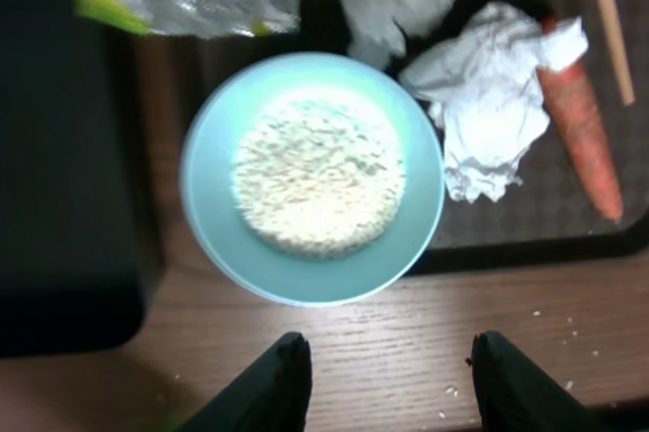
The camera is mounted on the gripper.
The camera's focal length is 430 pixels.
Taken left-right from the claw, the white tissue at (473, 73) is located 0.042 meters right.
Looking through the wrist camera, the vertical separation between the gripper's forward line and the white tissue at (473, 73) is 0.038 meters up.
The gap between the jaw tips and the small pale blue bowl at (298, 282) is about 0.131 meters.
